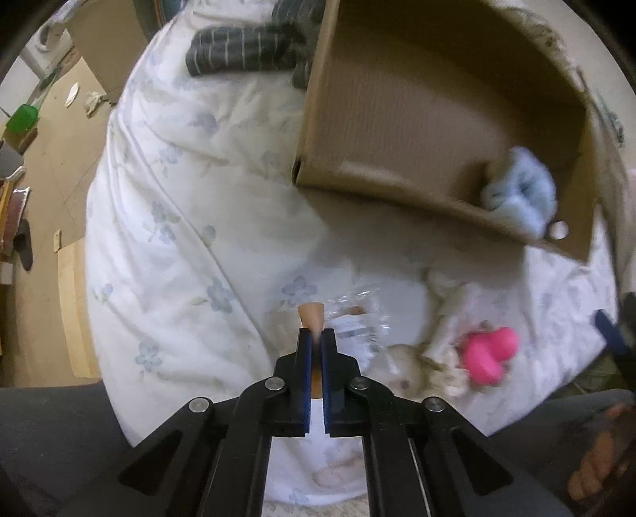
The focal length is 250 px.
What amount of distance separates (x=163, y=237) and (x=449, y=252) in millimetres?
221

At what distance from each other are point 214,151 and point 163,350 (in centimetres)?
14.7

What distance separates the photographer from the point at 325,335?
11.4 centimetres

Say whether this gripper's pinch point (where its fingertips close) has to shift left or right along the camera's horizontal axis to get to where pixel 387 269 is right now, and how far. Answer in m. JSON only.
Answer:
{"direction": "right", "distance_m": 0.052}

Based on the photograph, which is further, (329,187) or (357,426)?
(329,187)

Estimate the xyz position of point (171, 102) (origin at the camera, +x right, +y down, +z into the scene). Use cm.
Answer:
(-13.2, -15.4, 15.6)

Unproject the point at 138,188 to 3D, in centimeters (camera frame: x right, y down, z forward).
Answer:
(-13.6, -6.4, 14.5)

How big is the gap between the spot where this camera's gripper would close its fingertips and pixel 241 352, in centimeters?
5.3

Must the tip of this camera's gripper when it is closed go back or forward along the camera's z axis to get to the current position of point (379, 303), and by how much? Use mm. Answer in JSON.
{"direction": "forward", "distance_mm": 35}

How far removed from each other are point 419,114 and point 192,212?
0.655 ft

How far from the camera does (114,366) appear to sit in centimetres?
12.7

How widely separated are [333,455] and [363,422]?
115 mm

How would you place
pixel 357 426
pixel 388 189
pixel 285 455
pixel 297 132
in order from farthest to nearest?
pixel 297 132, pixel 285 455, pixel 388 189, pixel 357 426

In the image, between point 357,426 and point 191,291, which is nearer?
point 357,426

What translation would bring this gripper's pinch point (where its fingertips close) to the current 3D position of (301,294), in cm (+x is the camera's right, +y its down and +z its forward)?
(-0.8, -2.0, 2.6)

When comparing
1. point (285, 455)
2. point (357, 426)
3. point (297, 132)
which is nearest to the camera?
point (357, 426)

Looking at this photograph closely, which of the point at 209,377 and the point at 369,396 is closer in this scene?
the point at 369,396

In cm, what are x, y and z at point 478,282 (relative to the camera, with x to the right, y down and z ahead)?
(14.8, 1.1, 18.7)

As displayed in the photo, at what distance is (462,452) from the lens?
45mm

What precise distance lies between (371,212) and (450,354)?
0.118 m

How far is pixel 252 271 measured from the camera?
0.153 meters

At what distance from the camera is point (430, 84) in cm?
16.0

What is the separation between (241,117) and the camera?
0.165 meters

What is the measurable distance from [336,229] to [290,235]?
0.103 feet

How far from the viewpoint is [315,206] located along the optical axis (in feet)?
0.535

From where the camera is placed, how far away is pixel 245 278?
0.152m

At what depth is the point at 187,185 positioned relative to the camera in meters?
0.151
